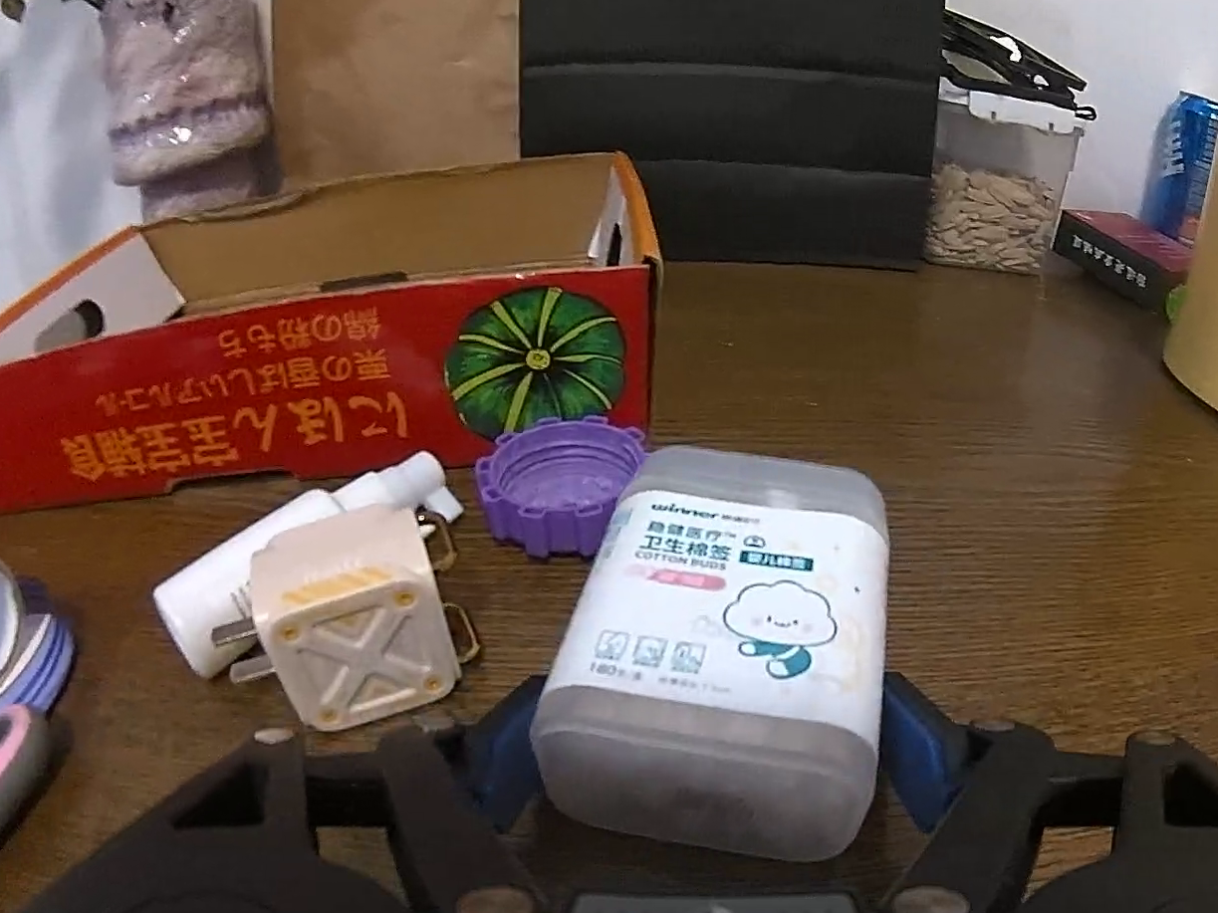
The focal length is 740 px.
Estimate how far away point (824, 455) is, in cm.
27.2
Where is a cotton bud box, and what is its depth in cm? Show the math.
Position in the image: (725, 643)
Opposite edges: (567, 627), (883, 674)
Size in pixels = √((883 − 567)² + (674 − 627)²) = 319 px
Actual size ≈ 5.4 cm
Depth = focal length × actual size / size in pixels = 740 × 5.4 / 319 = 12.5 cm
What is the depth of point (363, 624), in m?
0.15
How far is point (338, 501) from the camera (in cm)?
19.2
